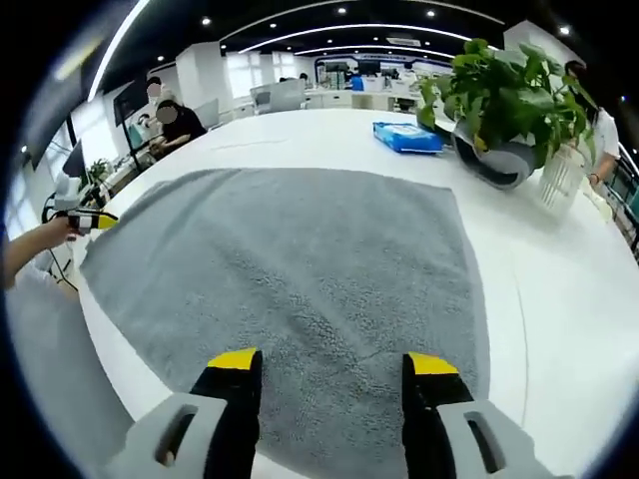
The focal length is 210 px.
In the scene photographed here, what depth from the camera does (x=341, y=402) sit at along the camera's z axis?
0.103 metres

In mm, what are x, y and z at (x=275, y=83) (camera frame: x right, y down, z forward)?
(-666, -2103, 1857)

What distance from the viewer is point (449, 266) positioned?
0.167m

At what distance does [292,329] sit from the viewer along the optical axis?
5.47 inches

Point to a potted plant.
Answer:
[504, 99]

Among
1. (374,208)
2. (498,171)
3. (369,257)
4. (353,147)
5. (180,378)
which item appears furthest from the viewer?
(353,147)

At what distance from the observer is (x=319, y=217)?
0.226 meters

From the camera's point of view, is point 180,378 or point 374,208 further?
point 374,208

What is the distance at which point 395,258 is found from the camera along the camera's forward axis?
0.178 m

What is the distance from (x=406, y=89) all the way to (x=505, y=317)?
3.423 metres

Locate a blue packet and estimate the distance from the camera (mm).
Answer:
[406,138], 347 mm

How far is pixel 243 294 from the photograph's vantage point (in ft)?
0.528

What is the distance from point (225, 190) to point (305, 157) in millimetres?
161

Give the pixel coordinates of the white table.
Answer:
[559,299]

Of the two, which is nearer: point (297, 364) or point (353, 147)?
point (297, 364)

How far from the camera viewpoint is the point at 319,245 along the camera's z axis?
19.5cm

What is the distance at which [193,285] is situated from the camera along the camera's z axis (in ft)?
0.555

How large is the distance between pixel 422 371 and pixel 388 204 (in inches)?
7.68

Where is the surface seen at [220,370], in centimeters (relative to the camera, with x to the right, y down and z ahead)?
(-5.3, 5.5, 8.0)

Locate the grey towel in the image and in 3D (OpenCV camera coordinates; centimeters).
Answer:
(300, 269), at (-2.5, 1.2, 17.6)

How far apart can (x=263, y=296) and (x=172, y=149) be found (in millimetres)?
2324

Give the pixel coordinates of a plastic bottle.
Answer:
(561, 173)
